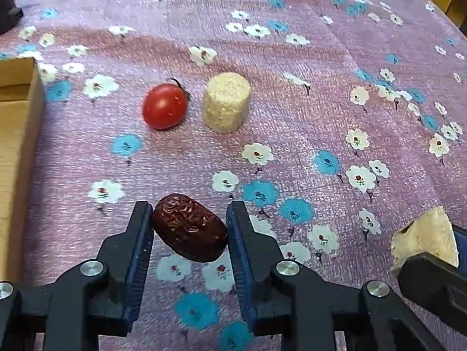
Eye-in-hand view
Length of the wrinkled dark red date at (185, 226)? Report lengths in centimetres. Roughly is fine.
3 cm.
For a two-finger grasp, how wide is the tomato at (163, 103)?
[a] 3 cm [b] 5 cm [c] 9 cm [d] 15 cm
a
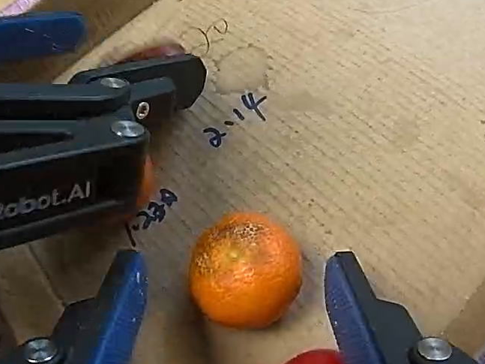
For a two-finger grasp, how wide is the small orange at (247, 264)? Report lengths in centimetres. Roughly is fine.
3 cm.
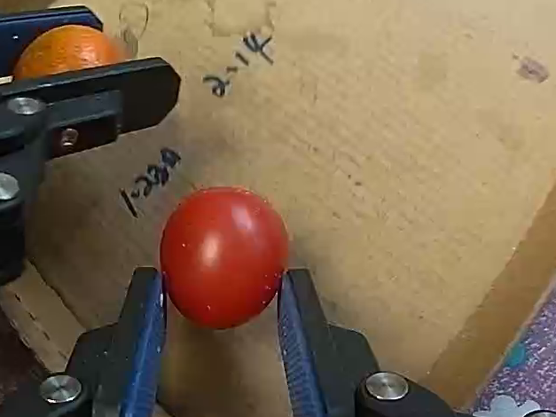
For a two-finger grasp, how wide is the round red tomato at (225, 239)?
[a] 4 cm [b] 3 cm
b
